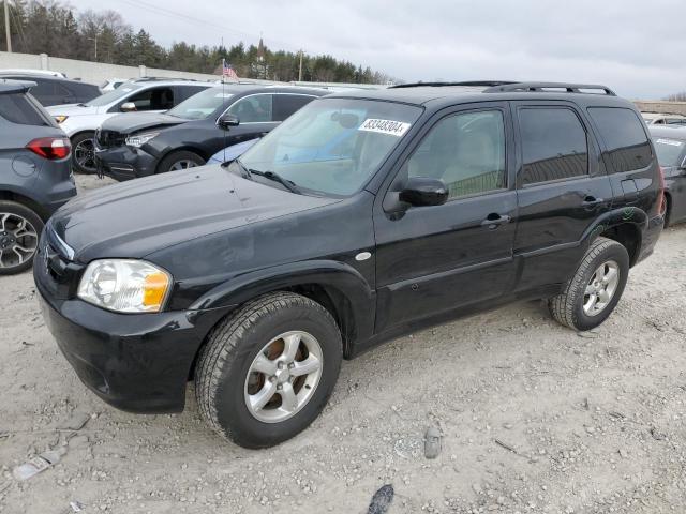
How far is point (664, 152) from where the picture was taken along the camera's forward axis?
307 inches

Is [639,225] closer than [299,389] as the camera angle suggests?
No

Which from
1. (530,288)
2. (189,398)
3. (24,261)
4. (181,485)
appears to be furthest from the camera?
(24,261)

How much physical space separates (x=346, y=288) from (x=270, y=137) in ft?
5.29

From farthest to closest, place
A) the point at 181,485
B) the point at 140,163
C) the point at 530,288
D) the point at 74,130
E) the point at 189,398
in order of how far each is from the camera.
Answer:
the point at 74,130
the point at 140,163
the point at 530,288
the point at 189,398
the point at 181,485

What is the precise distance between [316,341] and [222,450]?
74 centimetres

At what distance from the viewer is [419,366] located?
143 inches

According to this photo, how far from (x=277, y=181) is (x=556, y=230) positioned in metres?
1.94

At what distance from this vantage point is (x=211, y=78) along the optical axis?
36.6 m

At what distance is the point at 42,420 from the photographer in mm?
2873

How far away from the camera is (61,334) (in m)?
2.50

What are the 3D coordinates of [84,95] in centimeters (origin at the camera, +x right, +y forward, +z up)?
(-565, 1175, 352)

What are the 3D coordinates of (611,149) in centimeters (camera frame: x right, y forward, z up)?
(201, 402, 81)

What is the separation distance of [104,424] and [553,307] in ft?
10.8

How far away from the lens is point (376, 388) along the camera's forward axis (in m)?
3.36

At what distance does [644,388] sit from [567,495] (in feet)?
4.50

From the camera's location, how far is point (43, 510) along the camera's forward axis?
230cm

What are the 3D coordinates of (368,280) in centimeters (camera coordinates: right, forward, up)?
(13, 285, -12)

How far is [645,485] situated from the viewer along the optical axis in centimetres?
265

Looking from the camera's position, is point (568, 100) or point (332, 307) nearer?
point (332, 307)

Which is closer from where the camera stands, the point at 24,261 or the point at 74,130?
the point at 24,261

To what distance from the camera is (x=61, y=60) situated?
3272 centimetres

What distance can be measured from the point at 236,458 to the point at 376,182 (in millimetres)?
1592
